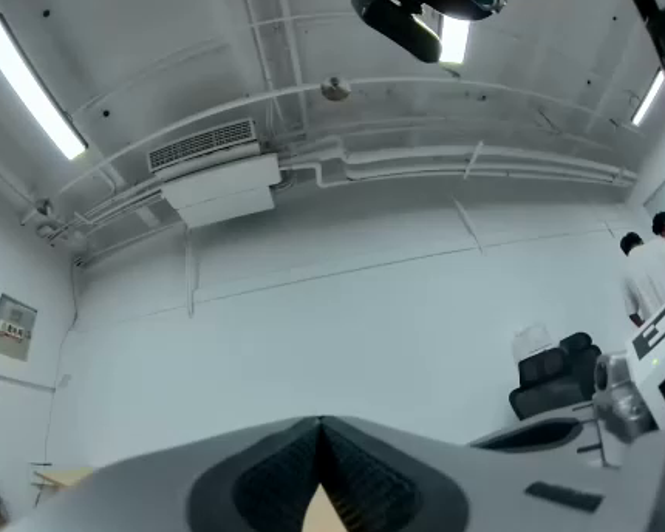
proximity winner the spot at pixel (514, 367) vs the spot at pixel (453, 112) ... the spot at pixel (514, 367)
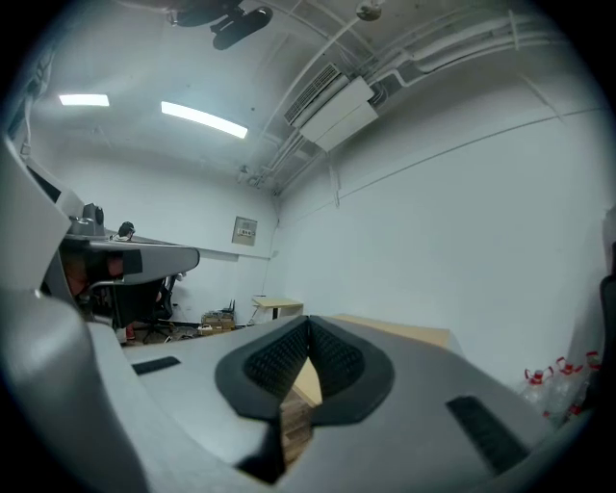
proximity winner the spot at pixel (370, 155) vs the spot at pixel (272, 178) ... the spot at pixel (370, 155)
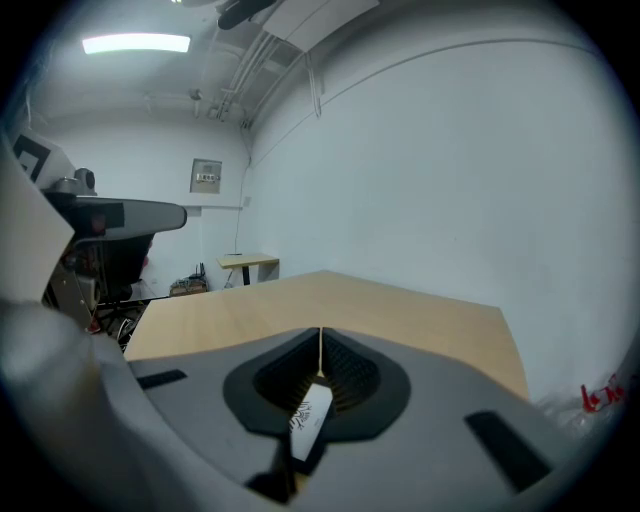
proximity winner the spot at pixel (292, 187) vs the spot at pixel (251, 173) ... the spot at pixel (292, 187)
